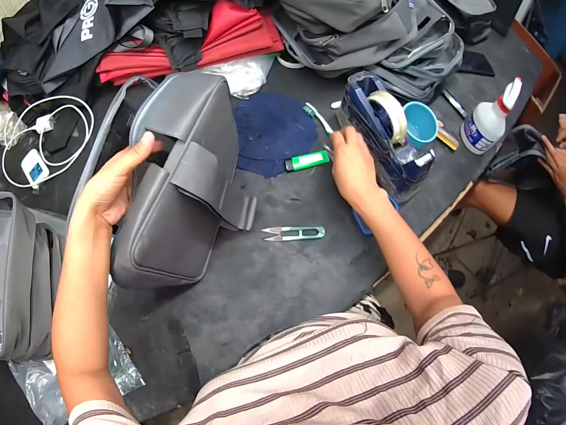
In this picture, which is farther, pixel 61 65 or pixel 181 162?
pixel 61 65

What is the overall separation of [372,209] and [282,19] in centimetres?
45.8

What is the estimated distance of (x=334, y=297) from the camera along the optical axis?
0.462 metres

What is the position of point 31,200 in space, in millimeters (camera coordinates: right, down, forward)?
(-573, -26, 493)

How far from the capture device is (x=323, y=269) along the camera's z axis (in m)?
0.478

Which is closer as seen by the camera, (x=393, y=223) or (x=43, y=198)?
(x=393, y=223)

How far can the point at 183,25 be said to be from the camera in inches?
17.78

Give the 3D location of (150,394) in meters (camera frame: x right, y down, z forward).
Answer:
(-0.212, 0.329, 0.408)

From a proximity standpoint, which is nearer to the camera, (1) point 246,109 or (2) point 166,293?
(2) point 166,293

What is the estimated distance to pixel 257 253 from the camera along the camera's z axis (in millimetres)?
481

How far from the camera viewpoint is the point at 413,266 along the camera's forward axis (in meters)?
0.382

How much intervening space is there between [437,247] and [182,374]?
128.5 centimetres

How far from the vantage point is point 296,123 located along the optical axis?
1.775 feet

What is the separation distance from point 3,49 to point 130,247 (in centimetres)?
80.8

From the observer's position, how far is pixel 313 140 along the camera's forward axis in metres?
0.537

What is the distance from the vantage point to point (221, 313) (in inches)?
17.98

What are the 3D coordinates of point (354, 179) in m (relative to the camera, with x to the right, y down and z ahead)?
(0.104, -0.046, 0.410)

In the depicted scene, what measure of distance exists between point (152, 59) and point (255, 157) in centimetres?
29.9

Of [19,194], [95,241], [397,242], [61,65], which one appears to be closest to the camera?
[95,241]

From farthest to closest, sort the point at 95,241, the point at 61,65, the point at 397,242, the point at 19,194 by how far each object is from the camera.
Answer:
the point at 19,194 > the point at 61,65 > the point at 397,242 > the point at 95,241

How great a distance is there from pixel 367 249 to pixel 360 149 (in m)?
0.165

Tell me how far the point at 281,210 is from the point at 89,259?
322 millimetres

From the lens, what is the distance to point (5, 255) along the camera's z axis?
0.273m
